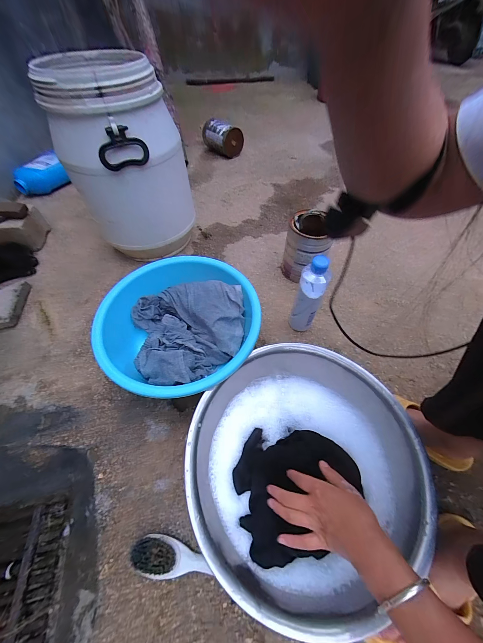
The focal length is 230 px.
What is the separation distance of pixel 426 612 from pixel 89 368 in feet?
2.146

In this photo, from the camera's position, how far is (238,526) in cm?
36.7

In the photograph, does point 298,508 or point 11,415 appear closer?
point 298,508

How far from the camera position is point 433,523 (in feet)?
1.050

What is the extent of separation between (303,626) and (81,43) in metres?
2.784

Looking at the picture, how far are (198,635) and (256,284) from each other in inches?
27.08

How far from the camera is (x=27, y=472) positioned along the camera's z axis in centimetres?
47.5

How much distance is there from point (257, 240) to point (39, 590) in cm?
95.2

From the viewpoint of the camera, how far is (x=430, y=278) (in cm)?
71.5

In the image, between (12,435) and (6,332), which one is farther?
(6,332)

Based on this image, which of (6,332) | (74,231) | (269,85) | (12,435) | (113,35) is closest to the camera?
(12,435)

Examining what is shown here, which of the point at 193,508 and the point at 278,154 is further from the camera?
the point at 278,154

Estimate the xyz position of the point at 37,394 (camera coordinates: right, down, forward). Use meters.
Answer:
(-0.460, 0.164, 0.527)

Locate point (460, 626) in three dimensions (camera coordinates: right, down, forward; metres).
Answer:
(0.177, 0.247, 0.188)

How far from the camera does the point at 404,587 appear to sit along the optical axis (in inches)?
8.34

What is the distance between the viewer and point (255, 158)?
120.5 cm

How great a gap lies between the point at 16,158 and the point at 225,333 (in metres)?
1.272

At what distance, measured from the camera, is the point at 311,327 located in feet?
2.042

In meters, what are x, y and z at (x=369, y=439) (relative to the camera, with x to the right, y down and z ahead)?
(0.238, 0.220, 0.435)

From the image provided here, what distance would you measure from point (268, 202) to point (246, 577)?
1.058 meters

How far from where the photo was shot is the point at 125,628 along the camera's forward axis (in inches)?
13.48

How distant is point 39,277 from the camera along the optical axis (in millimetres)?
734

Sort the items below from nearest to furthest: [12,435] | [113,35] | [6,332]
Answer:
[12,435] → [6,332] → [113,35]
